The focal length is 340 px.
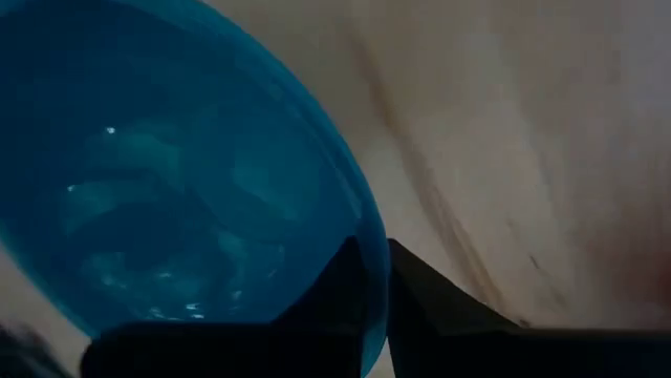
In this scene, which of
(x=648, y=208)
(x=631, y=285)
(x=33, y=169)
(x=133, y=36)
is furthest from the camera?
(x=631, y=285)

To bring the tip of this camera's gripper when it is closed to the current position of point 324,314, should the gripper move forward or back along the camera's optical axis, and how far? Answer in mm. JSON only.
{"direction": "back", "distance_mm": 49}

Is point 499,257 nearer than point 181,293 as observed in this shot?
No

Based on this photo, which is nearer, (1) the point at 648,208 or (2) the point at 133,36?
(2) the point at 133,36

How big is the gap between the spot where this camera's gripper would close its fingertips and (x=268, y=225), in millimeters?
41

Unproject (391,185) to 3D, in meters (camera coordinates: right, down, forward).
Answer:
(0.026, -0.003, 0.163)

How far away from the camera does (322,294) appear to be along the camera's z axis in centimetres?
6.8

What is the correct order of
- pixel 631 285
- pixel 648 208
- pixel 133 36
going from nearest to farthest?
pixel 133 36, pixel 648 208, pixel 631 285

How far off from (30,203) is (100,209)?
0.02 m

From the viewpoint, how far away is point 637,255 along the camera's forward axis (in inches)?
6.67

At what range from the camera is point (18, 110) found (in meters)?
0.11

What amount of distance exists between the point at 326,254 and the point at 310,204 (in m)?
0.02

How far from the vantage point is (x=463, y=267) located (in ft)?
0.60

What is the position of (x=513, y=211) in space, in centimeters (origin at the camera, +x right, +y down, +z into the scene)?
(8.5, 1.0, 16.4)

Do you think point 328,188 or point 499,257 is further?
point 499,257

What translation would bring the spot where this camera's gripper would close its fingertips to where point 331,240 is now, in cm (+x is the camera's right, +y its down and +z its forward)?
(-1.3, 0.0, 1.5)

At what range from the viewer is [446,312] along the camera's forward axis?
0.202 ft

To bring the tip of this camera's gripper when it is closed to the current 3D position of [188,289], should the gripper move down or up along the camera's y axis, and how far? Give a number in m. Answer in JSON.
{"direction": "down", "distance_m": 0.021}

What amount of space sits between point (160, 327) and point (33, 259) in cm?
13.6

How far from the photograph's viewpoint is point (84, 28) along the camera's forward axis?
98mm

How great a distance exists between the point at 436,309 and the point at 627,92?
5.30 inches

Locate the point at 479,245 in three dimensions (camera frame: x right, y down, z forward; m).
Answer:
(0.073, 0.028, 0.175)

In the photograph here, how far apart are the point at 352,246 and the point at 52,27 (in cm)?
10.7

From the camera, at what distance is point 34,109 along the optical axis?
0.367 ft

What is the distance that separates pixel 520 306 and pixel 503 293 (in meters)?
0.01

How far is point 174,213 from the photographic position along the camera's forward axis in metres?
0.13

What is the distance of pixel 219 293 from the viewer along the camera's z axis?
13.7cm
